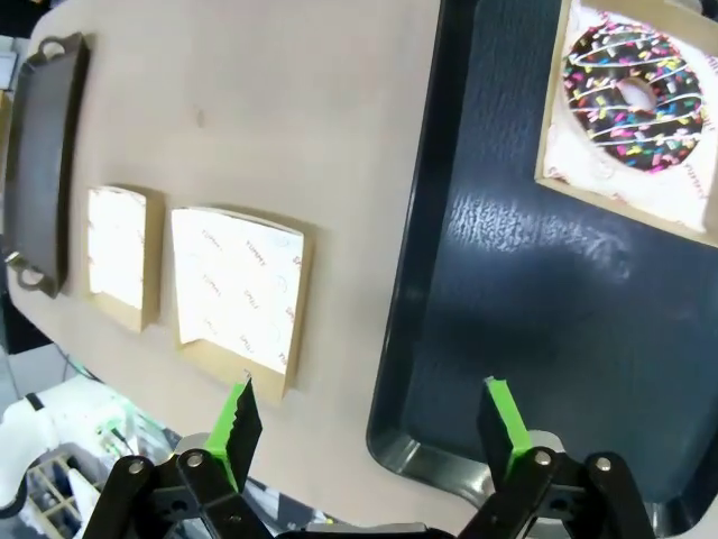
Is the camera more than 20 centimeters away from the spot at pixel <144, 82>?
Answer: Yep.
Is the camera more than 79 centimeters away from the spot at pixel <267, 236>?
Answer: Nope.
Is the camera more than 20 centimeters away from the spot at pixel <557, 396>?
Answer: Yep.
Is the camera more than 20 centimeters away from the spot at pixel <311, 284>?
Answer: Yep.
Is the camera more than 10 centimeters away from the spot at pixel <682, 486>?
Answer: Yep.
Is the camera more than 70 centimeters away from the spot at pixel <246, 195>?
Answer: Nope.
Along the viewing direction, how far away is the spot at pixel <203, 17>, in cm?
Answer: Approximately 32.9 centimeters.
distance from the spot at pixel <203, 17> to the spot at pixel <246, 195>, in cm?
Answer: Approximately 20.1 centimeters.
